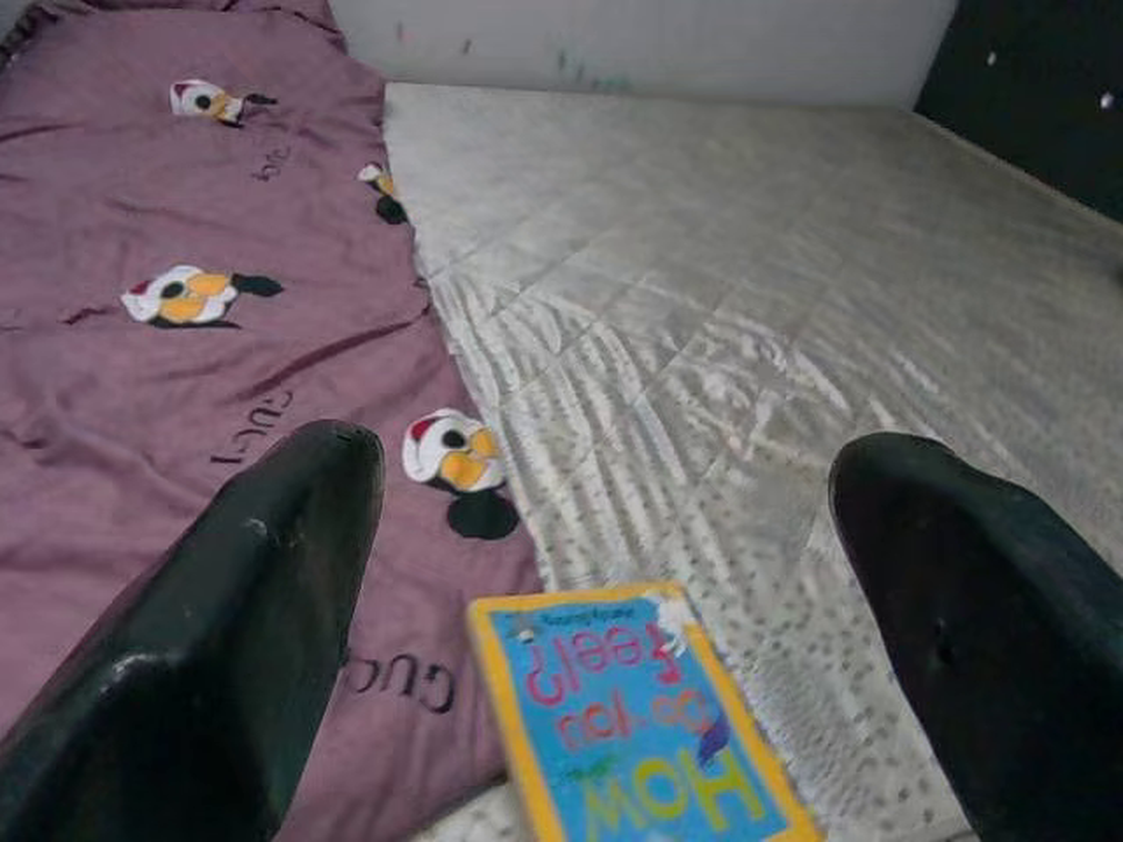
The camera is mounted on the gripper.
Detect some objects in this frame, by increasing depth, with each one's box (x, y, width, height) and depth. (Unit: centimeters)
- blue and yellow book: [469, 582, 354, 260]; 40.4 cm
- purple blanket: [0, 0, 539, 842]; 74.6 cm

